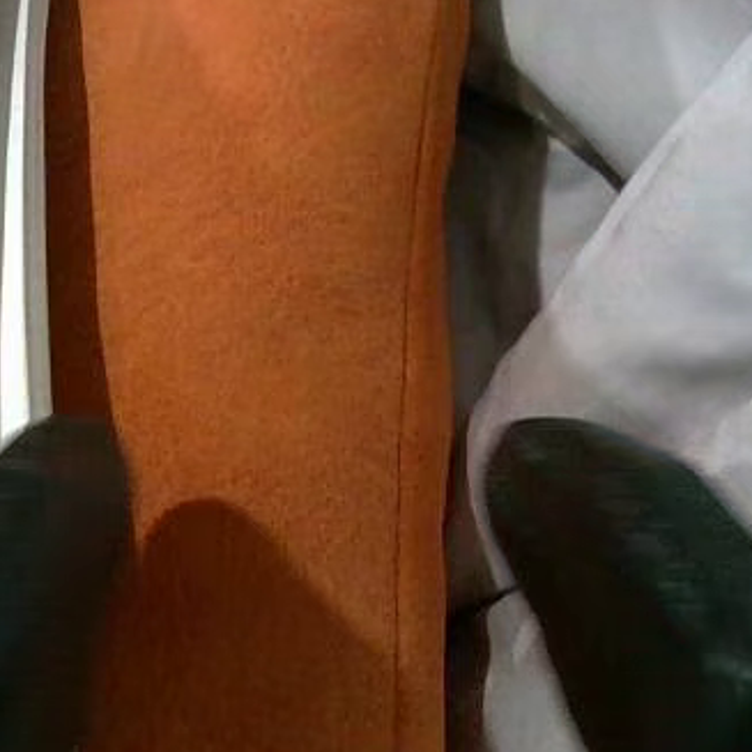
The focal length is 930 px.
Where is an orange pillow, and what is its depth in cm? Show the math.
Location: (261, 5)
Edges: (54, 342), (447, 355)
Apparent size = sqrt((447 - 54)^2 + (355 - 342)^2) = 393 px
Real size: about 6.1 cm
Distance from the camera = focal length * real size / apparent size = 930 * 6.1 / 393 = 14.4 cm
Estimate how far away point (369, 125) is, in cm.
15.3
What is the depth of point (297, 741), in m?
0.110
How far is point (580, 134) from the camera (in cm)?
20.1
